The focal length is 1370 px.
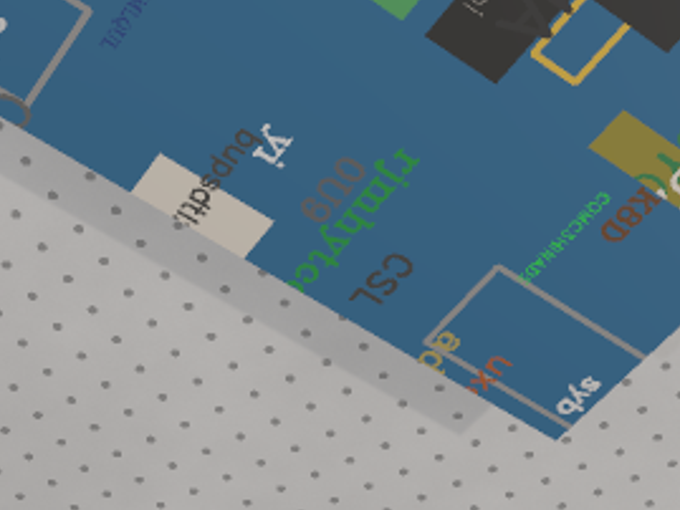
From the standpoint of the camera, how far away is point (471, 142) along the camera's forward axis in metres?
0.321

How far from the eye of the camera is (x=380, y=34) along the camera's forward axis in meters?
0.306

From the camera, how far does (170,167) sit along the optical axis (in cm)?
32.4

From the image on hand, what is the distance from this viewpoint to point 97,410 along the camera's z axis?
40.7 centimetres

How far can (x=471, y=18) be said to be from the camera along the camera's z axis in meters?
0.304
